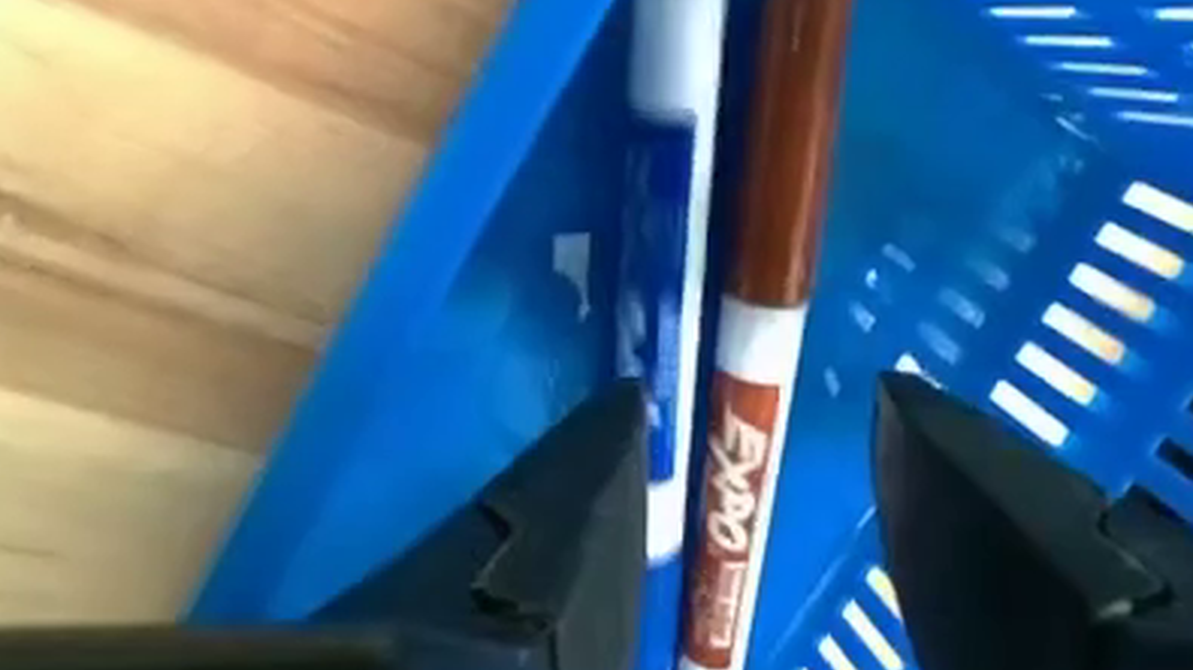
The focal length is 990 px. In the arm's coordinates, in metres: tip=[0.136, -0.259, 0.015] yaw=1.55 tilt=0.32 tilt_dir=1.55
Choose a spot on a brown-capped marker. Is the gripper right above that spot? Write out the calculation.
Brown-capped marker: at (756, 454)
Going straight down, the gripper lands at: (731, 366)
Gap right in the image ≈ 0.004 m
Gap up in the image ≈ -0.013 m
Image right, in the arm's axes = (cos(yaw), sin(yaw)) = (cos(1.55), sin(1.55)) = (0.021, 1.000)
Image up, in the arm's axes = (-sin(yaw), cos(yaw)) = (-1.000, 0.021)
Move = gap right · image right + gap up · image up = 0.004 · (0.021, 1.000) + (-0.013) · (-1.000, 0.021) = (0.013, 0.004) m
New position = tip + move = (0.136, -0.259) + (0.013, 0.004) = (0.149, -0.255) m
Length of the move = √(0.013² + 0.004²) = 0.014 m
Lined up (within 0.02 m)? 0.014 < 0.02, so yes
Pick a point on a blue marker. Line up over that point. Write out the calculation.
Blue marker: at (665, 276)
Going straight down, the gripper lands at: (731, 366)
Gap right in the image ≈ -0.008 m
Gap up in the image ≈ 0.014 m
Image right, in the arm's axes = (cos(yaw), sin(yaw)) = (cos(1.55), sin(1.55)) = (0.021, 1.000)
Image up, in the arm's axes = (-sin(yaw), cos(yaw)) = (-1.000, 0.021)
Move = gap right · image right + gap up · image up = -0.008 · (0.021, 1.000) + 0.014 · (-1.000, 0.021) = (-0.014, -0.008) m
New position = tip + move = (0.136, -0.259) + (-0.014, -0.008) = (0.122, -0.267) m
Length of the move = √((-0.014)² + (-0.008)²) = 0.016 m
Lined up before moving (within 0.02 m)? 0.016 < 0.02, so yes
